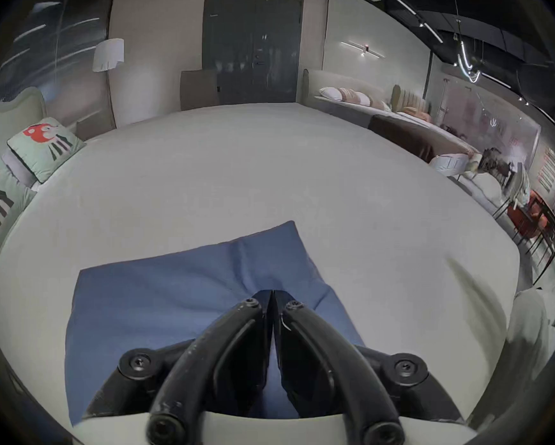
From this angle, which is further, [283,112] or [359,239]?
[283,112]

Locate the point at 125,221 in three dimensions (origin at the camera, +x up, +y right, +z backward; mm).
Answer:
(0, -212, -196)

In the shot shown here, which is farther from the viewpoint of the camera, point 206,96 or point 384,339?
point 206,96

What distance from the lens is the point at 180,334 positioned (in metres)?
0.107

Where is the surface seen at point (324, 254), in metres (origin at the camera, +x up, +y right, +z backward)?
(-0.033, 0.048, -0.181)

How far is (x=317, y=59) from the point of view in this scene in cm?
209.8

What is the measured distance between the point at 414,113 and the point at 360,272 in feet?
16.232

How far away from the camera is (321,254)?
180mm

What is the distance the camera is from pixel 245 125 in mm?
546

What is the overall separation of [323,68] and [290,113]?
2545mm

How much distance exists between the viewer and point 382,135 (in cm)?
139.9

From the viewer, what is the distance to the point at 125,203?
223 mm

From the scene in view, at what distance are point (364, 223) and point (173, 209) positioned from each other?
255mm

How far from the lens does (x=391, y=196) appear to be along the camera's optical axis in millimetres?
276

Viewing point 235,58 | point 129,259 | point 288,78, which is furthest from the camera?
point 288,78

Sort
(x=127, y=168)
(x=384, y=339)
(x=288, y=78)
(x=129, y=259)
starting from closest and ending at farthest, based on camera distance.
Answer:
(x=384, y=339), (x=129, y=259), (x=127, y=168), (x=288, y=78)

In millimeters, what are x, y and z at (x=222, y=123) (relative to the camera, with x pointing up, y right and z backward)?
(361, -201, -578)

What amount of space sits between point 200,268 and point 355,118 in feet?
7.080

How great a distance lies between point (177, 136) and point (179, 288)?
519 millimetres

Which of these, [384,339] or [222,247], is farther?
[222,247]

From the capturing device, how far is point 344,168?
339 mm

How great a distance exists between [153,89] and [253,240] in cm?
277.3

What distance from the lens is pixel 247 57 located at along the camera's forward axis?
5.986ft
